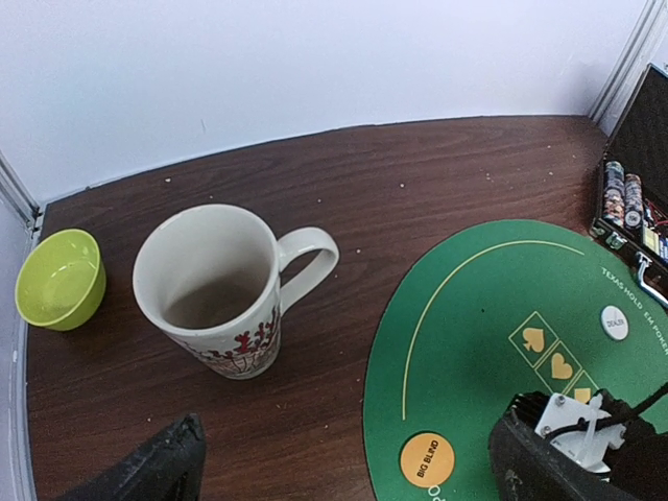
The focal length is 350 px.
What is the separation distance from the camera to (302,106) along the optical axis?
45.9 cm

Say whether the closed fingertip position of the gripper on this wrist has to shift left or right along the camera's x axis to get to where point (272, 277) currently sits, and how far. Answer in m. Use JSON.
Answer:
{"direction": "left", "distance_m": 0.041}

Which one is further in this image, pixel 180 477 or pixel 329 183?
pixel 329 183

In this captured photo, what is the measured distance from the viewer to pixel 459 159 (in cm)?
49.0

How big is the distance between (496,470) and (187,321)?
242 mm

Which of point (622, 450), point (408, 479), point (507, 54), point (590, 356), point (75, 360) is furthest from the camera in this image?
point (507, 54)

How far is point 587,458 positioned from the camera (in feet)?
0.572

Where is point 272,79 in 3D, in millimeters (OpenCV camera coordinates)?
(-93, -235, 409)

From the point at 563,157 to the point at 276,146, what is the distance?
502mm

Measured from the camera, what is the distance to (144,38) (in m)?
0.296

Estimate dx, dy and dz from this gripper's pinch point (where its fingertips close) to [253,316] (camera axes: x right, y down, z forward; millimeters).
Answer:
(-52, -21, 96)

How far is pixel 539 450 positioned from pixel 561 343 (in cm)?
33.3

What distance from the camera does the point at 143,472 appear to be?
0.061 meters

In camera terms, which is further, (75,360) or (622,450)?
(75,360)

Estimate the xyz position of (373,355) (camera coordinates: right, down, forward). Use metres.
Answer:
(0.027, 0.087, 0.316)

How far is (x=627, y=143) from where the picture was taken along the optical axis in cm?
47.6

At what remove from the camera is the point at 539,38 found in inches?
18.23

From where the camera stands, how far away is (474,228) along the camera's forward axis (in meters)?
0.414

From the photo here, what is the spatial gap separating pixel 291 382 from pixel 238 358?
0.081 meters

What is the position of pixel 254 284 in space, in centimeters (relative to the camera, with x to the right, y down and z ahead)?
(-7.0, 1.8, 26.6)

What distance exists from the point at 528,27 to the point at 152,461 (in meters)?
0.676

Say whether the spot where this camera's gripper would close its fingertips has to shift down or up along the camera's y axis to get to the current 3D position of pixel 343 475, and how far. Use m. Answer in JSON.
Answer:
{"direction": "down", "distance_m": 0.126}

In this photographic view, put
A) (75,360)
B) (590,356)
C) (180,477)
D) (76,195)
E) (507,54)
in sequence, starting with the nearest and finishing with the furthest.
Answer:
1. (180,477)
2. (75,360)
3. (590,356)
4. (76,195)
5. (507,54)

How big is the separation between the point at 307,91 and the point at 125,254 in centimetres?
31.4

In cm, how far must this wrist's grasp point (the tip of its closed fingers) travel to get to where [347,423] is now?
20.7

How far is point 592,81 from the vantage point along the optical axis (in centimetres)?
58.8

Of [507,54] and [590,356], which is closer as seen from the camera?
[590,356]
